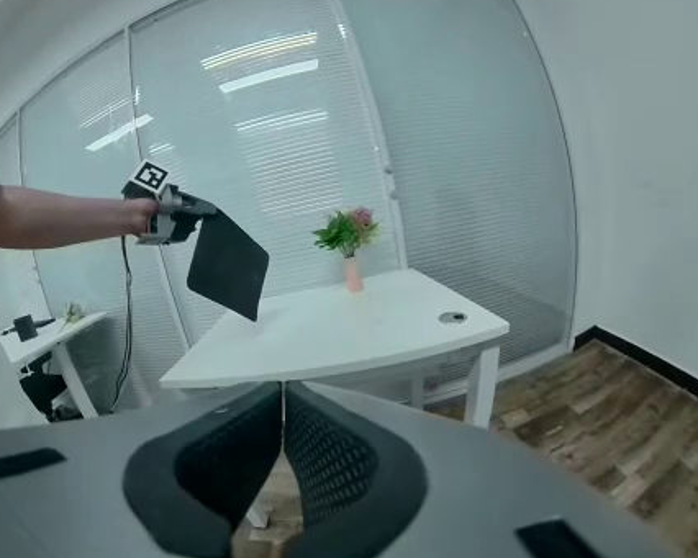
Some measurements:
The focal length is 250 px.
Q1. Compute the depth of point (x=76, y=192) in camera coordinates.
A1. 858 mm

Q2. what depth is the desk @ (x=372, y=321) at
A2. 706 mm

